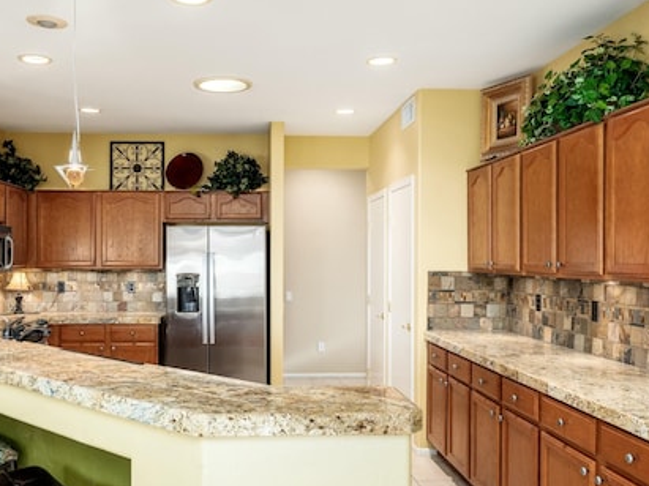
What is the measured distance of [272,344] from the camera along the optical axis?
19.1 ft

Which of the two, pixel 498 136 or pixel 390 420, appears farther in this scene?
pixel 498 136

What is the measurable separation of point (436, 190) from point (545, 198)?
117 centimetres

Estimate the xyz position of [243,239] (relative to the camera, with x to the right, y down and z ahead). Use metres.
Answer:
(-0.75, -0.04, 5.85)

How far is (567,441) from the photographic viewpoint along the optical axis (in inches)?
104

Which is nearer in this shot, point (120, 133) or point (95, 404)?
point (95, 404)

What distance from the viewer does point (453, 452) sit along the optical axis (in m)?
4.06

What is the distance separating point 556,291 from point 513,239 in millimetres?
422

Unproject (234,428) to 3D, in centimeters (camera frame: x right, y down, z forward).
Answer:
(-22, 45, 152)

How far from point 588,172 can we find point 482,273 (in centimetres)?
158

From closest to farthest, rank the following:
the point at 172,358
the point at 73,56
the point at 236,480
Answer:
the point at 236,480, the point at 73,56, the point at 172,358

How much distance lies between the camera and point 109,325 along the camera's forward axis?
18.2 feet

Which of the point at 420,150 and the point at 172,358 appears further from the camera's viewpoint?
the point at 172,358

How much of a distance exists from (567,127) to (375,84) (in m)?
1.54

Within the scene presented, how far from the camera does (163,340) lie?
229 inches

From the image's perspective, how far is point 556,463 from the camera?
276 cm

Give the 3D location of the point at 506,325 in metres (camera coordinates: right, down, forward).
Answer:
(1.28, 0.59, 4.60)

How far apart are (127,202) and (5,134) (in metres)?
1.42

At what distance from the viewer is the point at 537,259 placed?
3.61 metres

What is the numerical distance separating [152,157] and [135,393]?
489 cm

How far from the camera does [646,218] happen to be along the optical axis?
2676 mm

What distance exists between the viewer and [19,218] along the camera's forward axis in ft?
18.5

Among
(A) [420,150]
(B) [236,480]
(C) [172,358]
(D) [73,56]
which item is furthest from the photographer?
(C) [172,358]
